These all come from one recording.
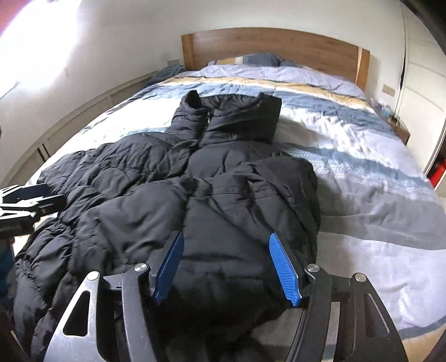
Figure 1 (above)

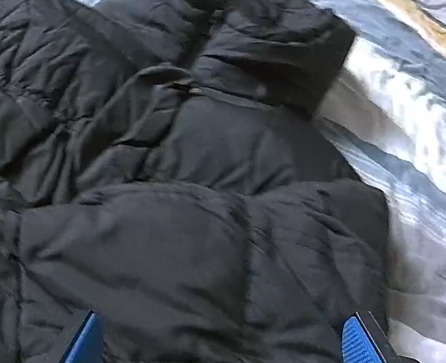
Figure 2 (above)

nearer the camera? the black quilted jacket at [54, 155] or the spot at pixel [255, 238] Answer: The spot at pixel [255, 238]
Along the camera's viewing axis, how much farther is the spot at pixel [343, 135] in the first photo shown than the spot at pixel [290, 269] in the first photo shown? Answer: Approx. 376 millimeters
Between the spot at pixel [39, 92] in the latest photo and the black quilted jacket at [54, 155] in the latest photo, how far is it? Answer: Approx. 66 millimeters
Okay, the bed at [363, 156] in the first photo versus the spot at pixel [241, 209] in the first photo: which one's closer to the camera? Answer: The spot at pixel [241, 209] in the first photo
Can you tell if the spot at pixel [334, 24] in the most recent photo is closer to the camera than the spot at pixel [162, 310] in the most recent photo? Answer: No
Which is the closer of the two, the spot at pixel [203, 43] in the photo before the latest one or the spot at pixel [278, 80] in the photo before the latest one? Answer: The spot at pixel [278, 80] in the photo before the latest one
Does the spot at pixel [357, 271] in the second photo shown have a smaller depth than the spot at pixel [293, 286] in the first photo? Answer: No
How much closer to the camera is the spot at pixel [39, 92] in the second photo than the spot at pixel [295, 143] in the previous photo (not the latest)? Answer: 83 millimeters
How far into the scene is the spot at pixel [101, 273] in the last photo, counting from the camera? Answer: Approx. 212 millimeters
